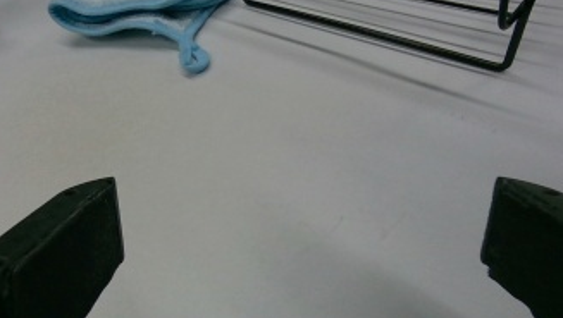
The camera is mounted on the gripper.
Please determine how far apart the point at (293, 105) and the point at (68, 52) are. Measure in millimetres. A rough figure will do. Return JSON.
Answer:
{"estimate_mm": 221}
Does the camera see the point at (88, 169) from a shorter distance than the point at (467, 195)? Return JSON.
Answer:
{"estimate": false}
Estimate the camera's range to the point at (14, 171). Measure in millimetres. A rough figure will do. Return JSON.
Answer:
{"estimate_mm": 221}
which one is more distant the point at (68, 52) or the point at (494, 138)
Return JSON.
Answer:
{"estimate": "point at (68, 52)"}
